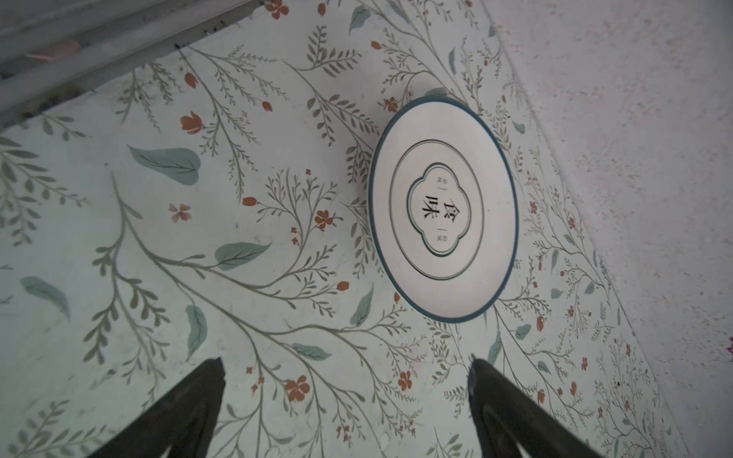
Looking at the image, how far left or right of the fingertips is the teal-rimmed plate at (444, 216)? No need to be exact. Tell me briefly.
8 centimetres right, approximately.
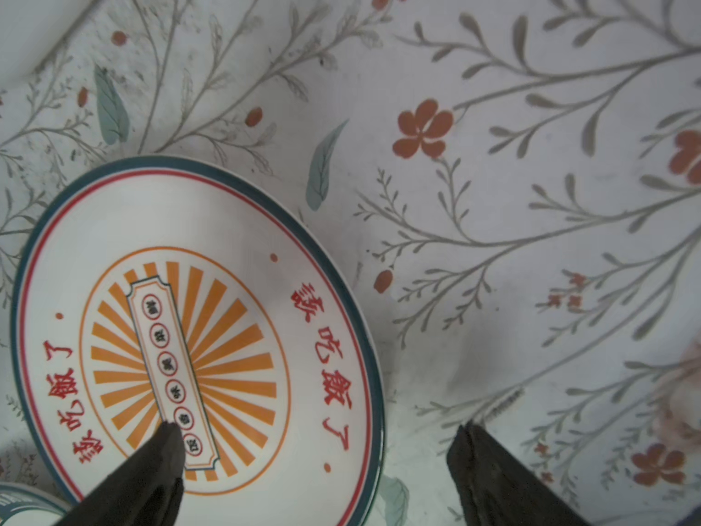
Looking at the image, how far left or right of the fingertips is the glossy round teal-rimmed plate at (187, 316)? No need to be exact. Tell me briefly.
6 centimetres left, approximately.
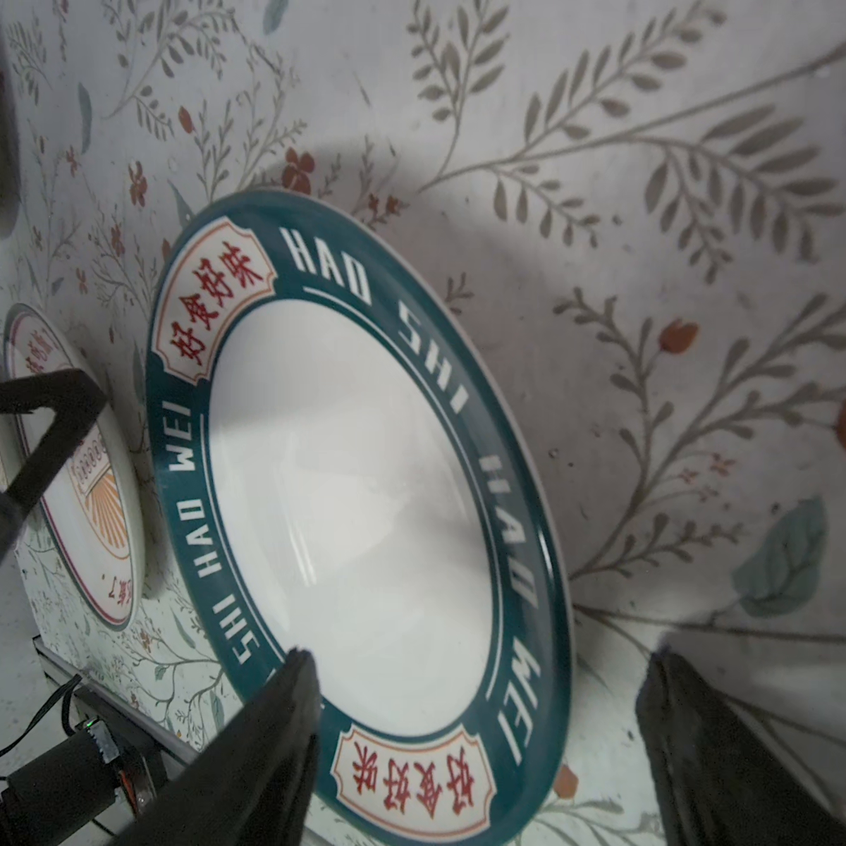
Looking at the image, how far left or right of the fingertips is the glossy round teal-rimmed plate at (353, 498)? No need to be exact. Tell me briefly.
4 centimetres left, approximately.
